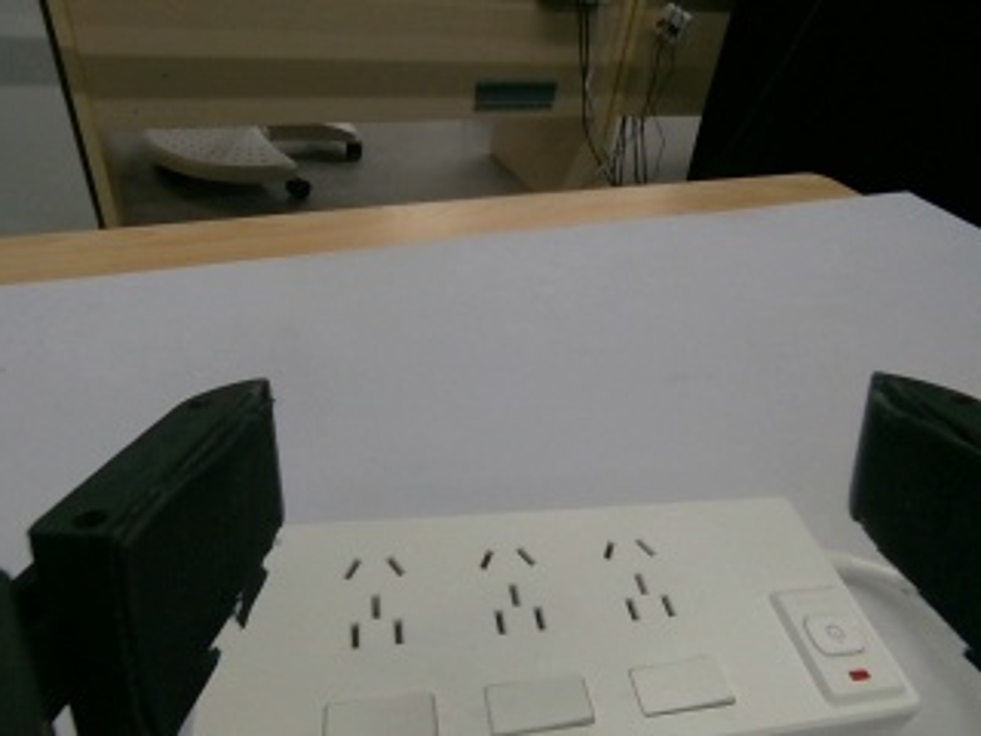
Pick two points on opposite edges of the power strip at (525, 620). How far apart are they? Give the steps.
Real span ≈ 19.8 cm
Edges: (251, 625), (864, 615)
Span in the image = √((864 − 251)² + (625 − 615)²) = 613 px
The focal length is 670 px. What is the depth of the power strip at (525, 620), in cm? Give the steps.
Distance = focal length × real span / span in the image = 670 × 19.8 / 613 = 21.6 cm
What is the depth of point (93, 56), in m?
1.16
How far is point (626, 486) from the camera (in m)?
0.29
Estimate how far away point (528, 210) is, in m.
0.53
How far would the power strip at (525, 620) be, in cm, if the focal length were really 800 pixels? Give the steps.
Distance = focal length × real span / span in the image = 800 × 19.8 / 613 = 25.8 cm
